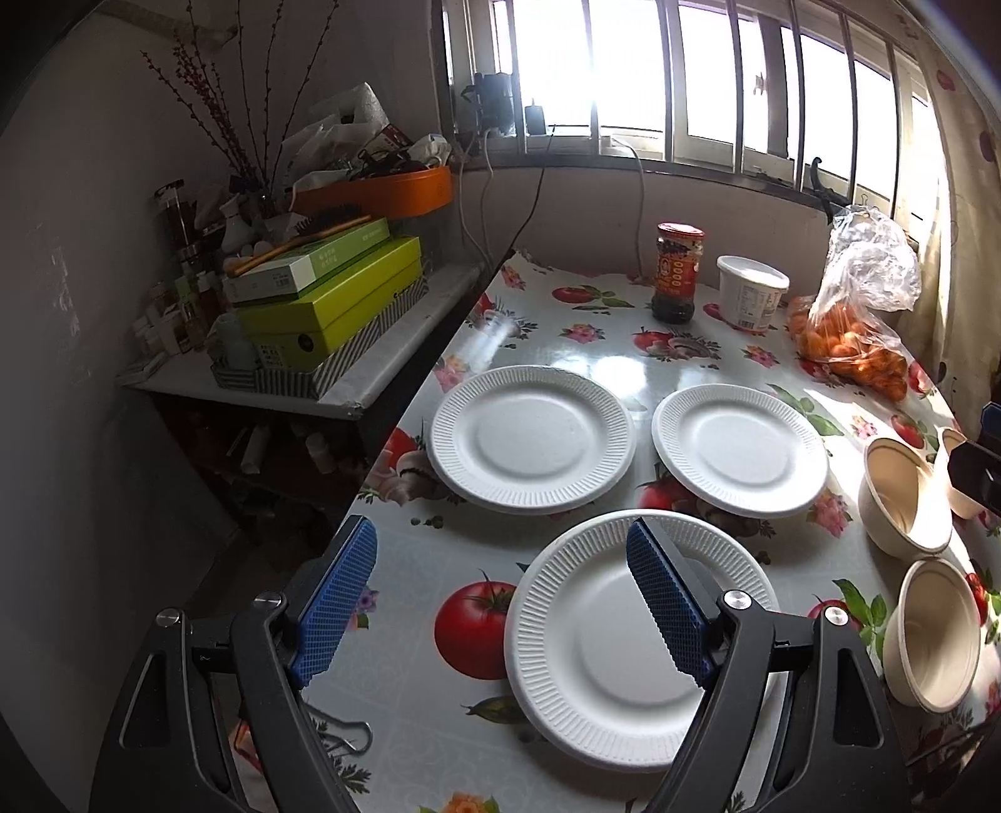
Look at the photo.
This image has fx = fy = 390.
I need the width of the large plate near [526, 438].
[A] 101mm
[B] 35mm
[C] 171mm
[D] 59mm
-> [C] 171mm
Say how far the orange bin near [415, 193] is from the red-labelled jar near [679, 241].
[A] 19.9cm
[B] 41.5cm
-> [B] 41.5cm
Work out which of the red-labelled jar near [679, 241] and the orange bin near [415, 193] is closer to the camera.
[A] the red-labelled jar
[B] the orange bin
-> [A] the red-labelled jar
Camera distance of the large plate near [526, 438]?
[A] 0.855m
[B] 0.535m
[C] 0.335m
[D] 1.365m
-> [C] 0.335m
